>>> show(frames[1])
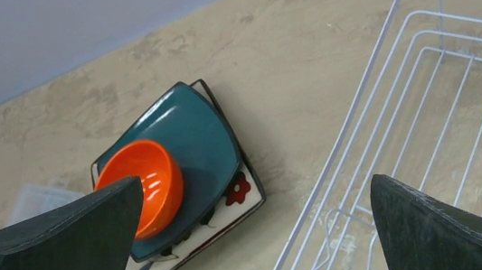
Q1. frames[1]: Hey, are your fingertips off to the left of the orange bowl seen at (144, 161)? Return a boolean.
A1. False

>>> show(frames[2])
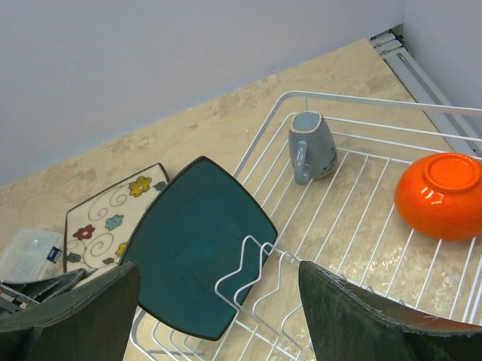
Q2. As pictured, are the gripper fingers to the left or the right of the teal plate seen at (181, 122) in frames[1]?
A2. right

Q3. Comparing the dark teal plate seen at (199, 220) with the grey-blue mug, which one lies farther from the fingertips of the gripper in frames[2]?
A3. grey-blue mug

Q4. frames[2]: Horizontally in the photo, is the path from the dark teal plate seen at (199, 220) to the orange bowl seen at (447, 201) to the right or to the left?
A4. right

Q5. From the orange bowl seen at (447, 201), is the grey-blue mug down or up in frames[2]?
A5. up

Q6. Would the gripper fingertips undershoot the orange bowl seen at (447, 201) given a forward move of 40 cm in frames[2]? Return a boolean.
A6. False

